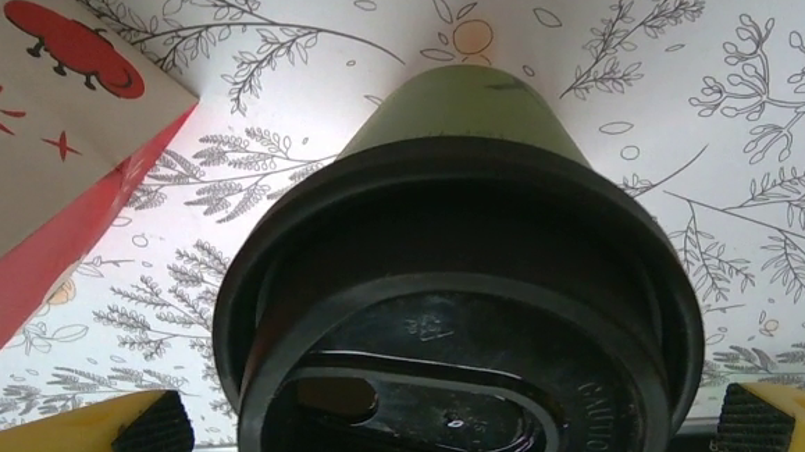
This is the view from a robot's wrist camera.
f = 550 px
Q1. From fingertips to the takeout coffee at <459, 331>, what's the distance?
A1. That's about 0.8 inches.

